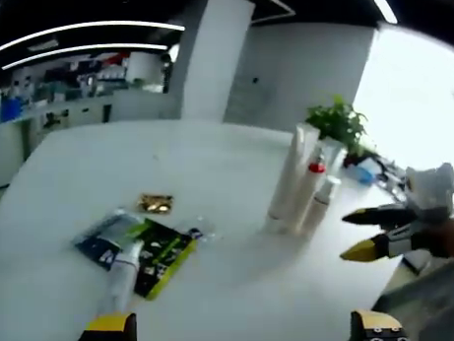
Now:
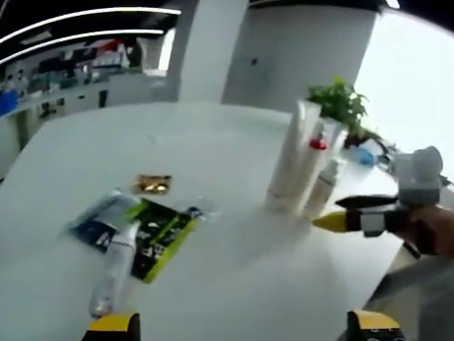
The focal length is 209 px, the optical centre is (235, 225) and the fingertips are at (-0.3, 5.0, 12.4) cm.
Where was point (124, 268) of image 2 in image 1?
[127, 286]
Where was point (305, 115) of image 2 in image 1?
[304, 139]
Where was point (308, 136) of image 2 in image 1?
[307, 159]
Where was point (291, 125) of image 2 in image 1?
[290, 148]
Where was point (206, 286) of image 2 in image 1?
[206, 304]
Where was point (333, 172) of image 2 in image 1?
[327, 192]
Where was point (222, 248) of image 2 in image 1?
[222, 269]
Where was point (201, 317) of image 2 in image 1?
[201, 334]
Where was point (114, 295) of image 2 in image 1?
[117, 311]
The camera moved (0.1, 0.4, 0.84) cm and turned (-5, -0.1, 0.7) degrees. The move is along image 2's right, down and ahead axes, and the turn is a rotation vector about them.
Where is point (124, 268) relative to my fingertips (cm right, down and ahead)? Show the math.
In image 1: (127, 286)
Lens distortion: too large to triangulate
Depth by eye ≈ 18.0 cm
Right of the camera ≈ -10.8 cm
Down from the camera ≈ 4.2 cm
From the fingertips = (right, down, depth) − fingertips = (-10.8, 4.2, 18.0) − (-0.3, 5.0, 12.4) = (-10.5, -0.8, 5.6) cm
Would the fingertips close on that exact spot? no
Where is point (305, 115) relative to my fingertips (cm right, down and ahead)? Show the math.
In image 1: (304, 139)
Lens distortion: too large to triangulate
Depth by eye ≈ 24.7 cm
Right of the camera ≈ 9.6 cm
Down from the camera ≈ -15.0 cm
From the fingertips = (right, down, depth) − fingertips = (9.6, -15.0, 24.7) − (-0.3, 5.0, 12.4) = (9.9, -20.0, 12.3) cm
Would the fingertips close on that exact spot? no
